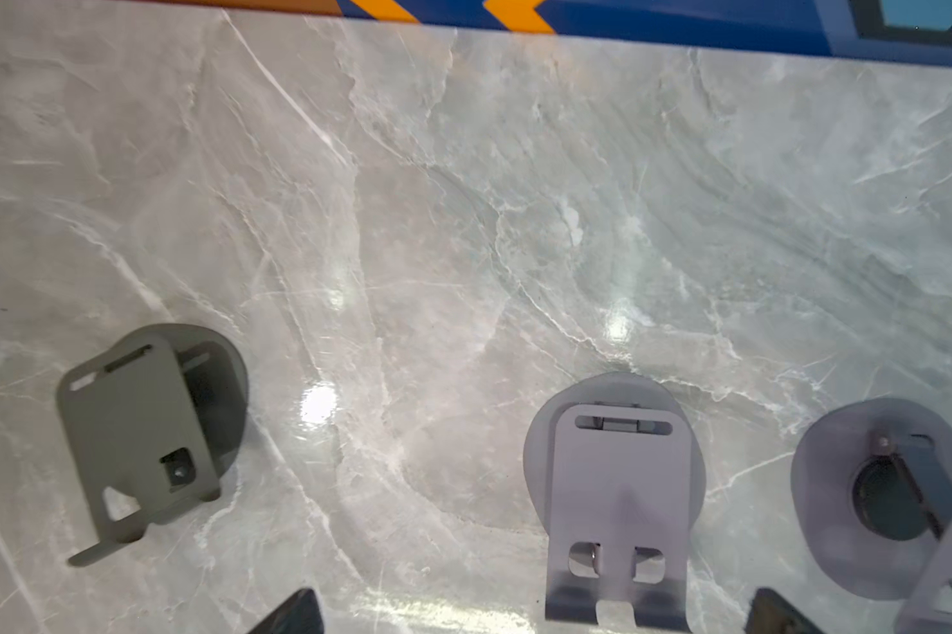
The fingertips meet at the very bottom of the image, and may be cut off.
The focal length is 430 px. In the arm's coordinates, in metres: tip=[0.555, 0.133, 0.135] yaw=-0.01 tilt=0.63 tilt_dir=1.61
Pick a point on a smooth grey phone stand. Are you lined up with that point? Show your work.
Smooth grey phone stand: pixel (155, 400)
Where the gripper would land if it went straight down: (545, 527)
Error right in the image ≈ -0.181 m
Error up in the image ≈ 0.051 m
Image right, in the arm's axes = (cos(yaw), sin(yaw)) = (cos(-0.01), sin(-0.01)) = (1.000, -0.010)
Image up, in the arm's axes = (-sin(yaw), cos(yaw)) = (0.010, 1.000)
Move = error right × image right + error up × image up = -0.181 × (1.000, -0.010) + 0.051 × (0.010, 1.000) = (-0.180, 0.053) m
New position = tip + move = (0.555, 0.133) + (-0.180, 0.053) = (0.375, 0.186) m
Length of the move = √((-0.180)² + 0.053²) = 0.188 m
Lined up (within 0.02 m)? 0.188 ≥ 0.02, so no
